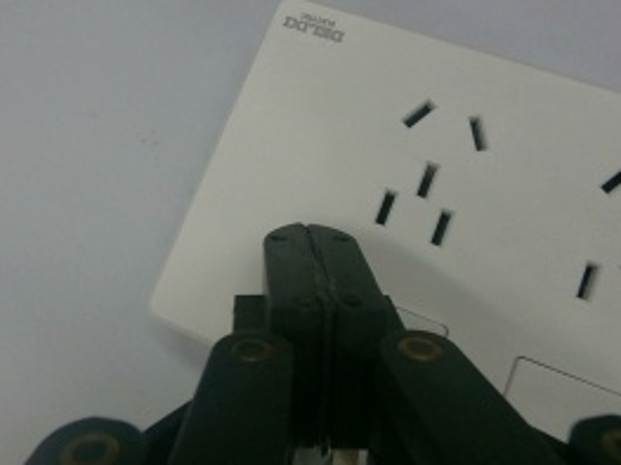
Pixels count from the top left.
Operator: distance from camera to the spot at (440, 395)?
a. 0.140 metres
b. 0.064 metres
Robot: b. 0.064 metres
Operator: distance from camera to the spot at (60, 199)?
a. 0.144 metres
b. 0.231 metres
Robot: a. 0.144 metres
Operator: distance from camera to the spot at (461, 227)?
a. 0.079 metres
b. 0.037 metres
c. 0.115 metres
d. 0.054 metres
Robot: c. 0.115 metres
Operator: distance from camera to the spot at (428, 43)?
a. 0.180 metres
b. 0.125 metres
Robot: b. 0.125 metres
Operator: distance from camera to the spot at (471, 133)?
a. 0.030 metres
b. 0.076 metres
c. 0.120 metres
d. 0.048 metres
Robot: c. 0.120 metres
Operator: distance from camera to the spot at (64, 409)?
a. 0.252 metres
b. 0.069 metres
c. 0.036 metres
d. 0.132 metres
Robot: d. 0.132 metres
